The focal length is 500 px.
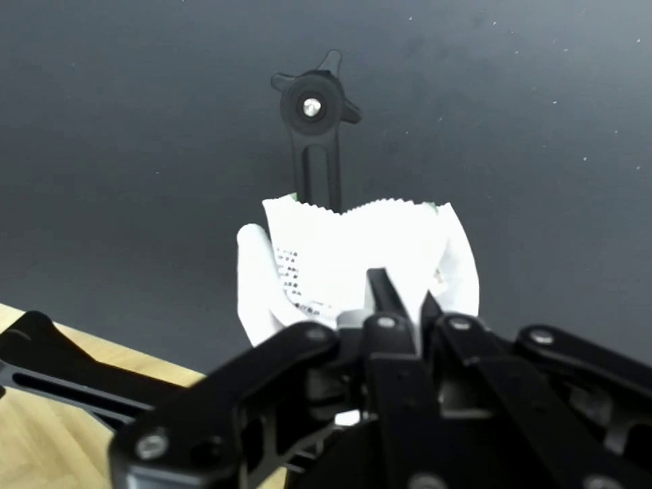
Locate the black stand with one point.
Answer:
(335, 174)

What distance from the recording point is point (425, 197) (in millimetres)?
450

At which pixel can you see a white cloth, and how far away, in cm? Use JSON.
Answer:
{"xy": [344, 252], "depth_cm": 18.1}

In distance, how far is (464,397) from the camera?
0.360ft

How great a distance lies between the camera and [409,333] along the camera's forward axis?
12.5cm

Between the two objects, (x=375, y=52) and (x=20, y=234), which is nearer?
(x=375, y=52)

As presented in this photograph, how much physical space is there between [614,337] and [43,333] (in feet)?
1.64

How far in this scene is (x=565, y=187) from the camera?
0.44m

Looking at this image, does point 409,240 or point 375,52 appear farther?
point 375,52

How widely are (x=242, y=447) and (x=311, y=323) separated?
37 millimetres

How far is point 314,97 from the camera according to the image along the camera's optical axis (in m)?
0.20

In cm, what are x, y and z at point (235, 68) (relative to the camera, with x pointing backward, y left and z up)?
(-41.6, 7.6, 14.8)

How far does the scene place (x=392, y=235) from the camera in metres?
0.18

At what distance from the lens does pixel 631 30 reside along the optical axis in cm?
39.8

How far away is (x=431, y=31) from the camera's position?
0.40m

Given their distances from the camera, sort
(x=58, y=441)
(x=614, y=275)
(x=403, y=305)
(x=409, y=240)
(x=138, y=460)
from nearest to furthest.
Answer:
1. (x=138, y=460)
2. (x=403, y=305)
3. (x=409, y=240)
4. (x=614, y=275)
5. (x=58, y=441)

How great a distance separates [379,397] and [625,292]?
0.47m

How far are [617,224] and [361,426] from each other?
1.453 ft

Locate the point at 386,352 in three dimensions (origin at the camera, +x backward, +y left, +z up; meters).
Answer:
(-0.110, -0.013, -0.024)
